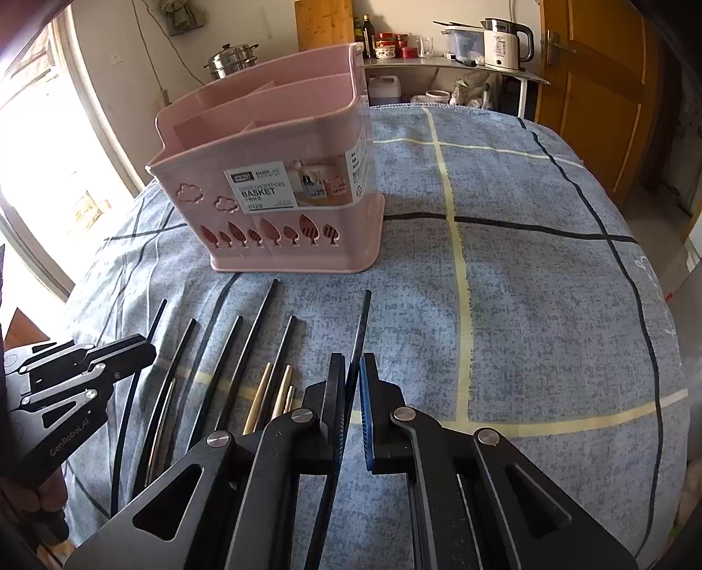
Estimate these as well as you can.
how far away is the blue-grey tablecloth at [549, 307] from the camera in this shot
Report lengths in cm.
About 13.9 cm from the camera.

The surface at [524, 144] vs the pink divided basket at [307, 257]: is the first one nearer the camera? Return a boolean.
false

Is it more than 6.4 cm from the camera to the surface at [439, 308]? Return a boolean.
true

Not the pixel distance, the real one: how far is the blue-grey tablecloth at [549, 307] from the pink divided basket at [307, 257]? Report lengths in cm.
It comes to 16.8 cm.

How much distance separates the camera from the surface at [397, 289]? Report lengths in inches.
The camera is 6.6 in from the surface at [397, 289].

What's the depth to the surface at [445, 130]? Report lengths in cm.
The surface at [445, 130] sits about 30.2 cm away.

